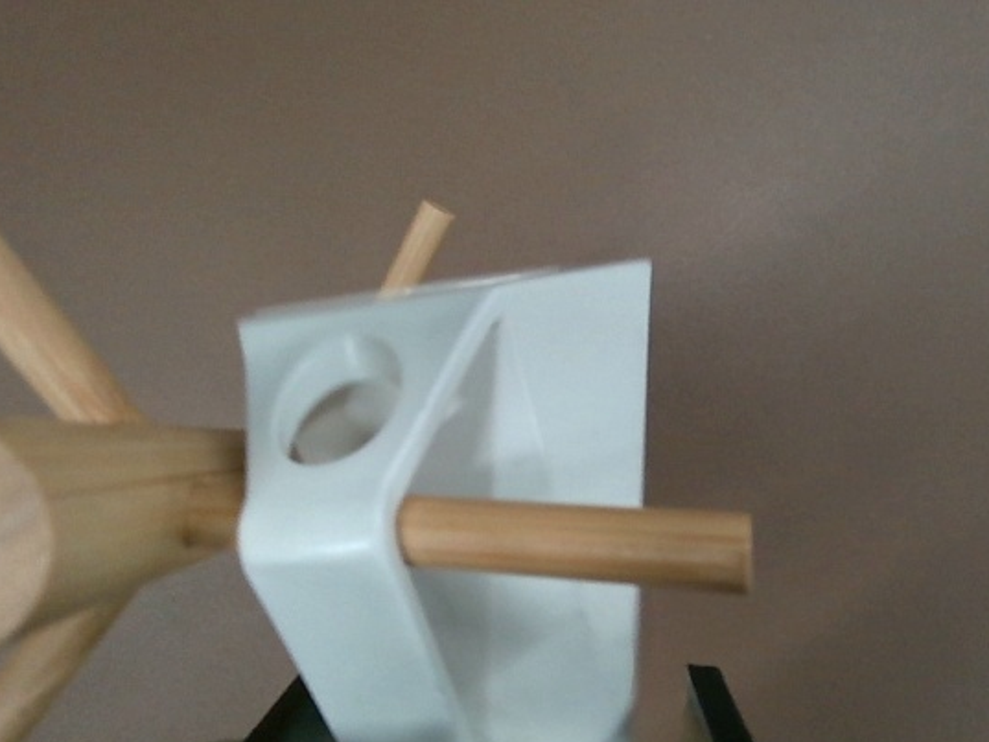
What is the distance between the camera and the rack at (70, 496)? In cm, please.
7.6 centimeters
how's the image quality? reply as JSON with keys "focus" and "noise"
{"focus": "slightly soft", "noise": "some visible grain"}
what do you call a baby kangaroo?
A baby kangaroo is called a joey.
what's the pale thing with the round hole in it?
It looks like a folded white plastic piece, possibly a holder or bracket.
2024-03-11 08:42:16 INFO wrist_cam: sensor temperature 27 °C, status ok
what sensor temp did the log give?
27 °C
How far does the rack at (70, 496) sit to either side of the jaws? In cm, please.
4.2 centimeters left
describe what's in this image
A pale plastic piece with a round hole hangs on a peg of a wooden stand, against a plain brownish background, with dark gripper tips at the bottom edge.
